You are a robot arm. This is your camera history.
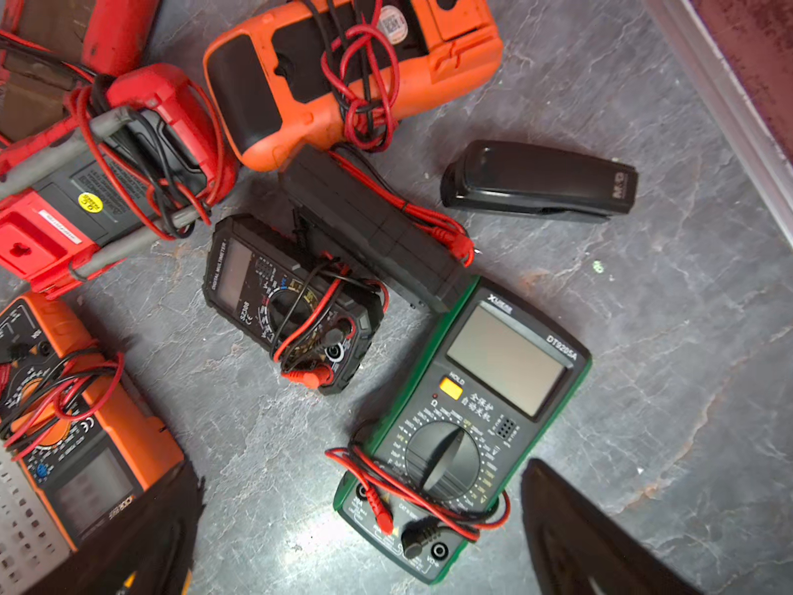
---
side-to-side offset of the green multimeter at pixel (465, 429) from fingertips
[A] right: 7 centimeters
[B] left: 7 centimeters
A
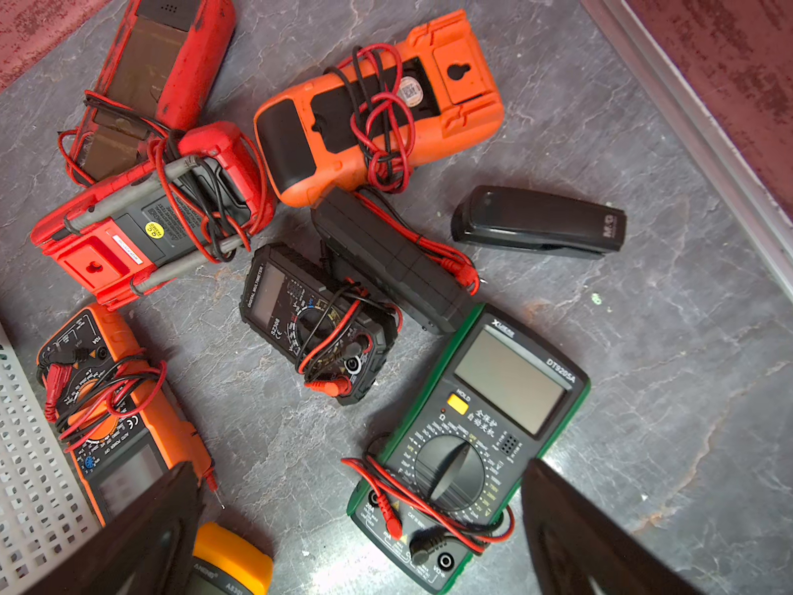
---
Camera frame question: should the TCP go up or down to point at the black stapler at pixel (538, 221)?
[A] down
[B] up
B
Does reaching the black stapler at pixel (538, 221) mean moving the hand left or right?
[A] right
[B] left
A
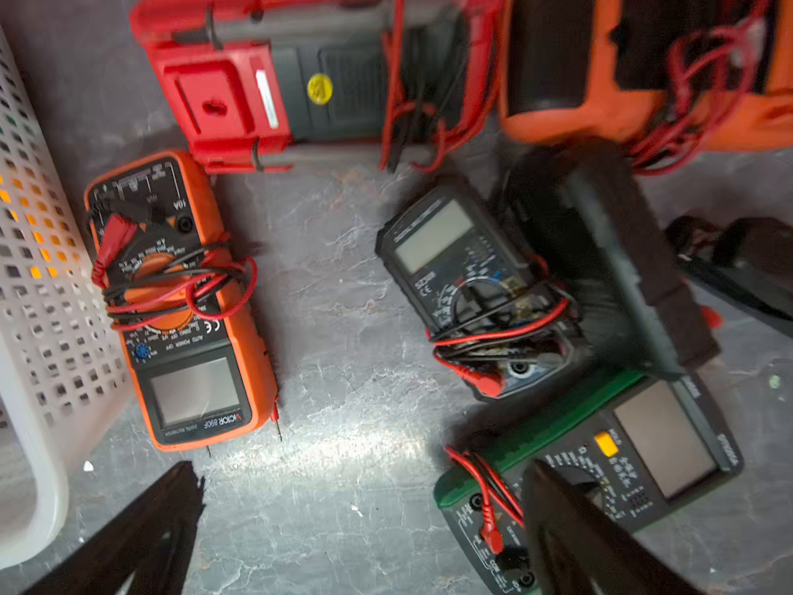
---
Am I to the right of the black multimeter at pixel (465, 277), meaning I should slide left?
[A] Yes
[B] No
B
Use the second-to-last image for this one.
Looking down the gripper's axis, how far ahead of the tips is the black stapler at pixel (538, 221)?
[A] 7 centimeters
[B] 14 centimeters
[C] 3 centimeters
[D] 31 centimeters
B
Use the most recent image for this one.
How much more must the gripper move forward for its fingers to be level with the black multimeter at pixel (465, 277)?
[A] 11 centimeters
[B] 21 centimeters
A
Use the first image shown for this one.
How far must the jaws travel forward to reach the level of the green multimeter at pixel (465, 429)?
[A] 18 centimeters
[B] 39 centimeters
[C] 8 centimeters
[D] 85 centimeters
C
